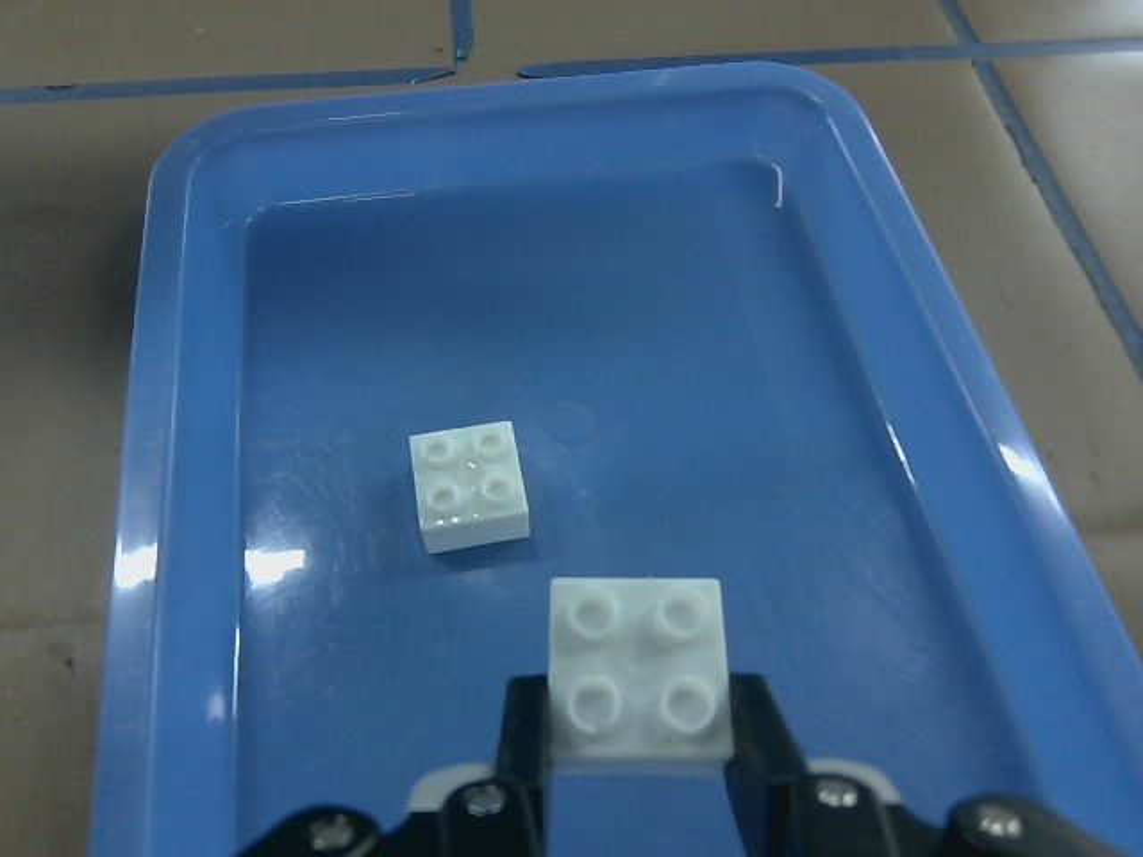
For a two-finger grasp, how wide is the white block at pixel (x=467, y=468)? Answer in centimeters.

2.8 centimeters

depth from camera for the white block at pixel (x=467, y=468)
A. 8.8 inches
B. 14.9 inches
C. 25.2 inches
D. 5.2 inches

A

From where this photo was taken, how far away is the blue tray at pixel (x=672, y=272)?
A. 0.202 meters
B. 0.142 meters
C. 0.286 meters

C

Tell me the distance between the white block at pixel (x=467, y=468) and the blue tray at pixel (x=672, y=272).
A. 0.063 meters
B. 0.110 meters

B

